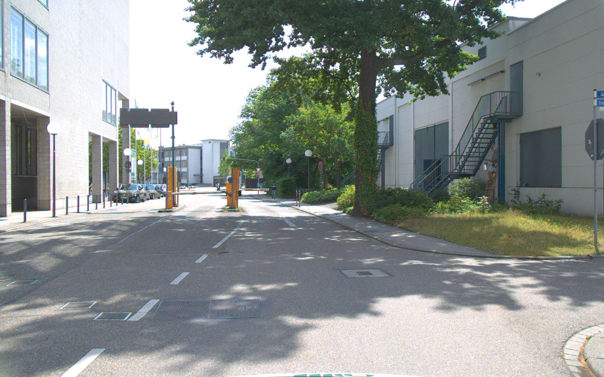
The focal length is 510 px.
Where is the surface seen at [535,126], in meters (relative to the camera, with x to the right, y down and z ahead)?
(9.58, -2.36, 21.27)

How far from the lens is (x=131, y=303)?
21.1 ft

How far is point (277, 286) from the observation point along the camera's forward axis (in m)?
7.37

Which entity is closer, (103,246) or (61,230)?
(103,246)

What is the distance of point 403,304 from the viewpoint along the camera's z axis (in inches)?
252

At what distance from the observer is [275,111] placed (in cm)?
5784

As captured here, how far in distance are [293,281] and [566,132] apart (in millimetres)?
15693

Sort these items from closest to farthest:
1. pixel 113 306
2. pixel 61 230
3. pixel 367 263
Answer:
pixel 113 306 → pixel 367 263 → pixel 61 230

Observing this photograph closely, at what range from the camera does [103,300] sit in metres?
6.53

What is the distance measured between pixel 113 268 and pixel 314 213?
629 inches

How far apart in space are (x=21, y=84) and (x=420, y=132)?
23.5 m

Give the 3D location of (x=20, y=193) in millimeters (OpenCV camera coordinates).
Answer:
(-16555, 477, 29336)

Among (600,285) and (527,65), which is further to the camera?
(527,65)

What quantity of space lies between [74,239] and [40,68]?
17.4 metres

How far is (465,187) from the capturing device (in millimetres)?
20984

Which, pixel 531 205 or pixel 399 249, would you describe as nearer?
pixel 399 249

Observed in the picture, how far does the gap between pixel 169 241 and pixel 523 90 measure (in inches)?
661

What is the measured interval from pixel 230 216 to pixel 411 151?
18.8 metres

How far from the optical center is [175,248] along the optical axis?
11.2 metres

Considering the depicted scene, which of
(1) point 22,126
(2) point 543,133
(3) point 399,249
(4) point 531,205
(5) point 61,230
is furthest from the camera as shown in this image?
(1) point 22,126

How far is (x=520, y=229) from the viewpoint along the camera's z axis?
13758mm

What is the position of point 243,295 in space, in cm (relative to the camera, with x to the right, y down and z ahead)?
(-86, 143, 688)

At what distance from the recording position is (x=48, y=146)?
88.8ft
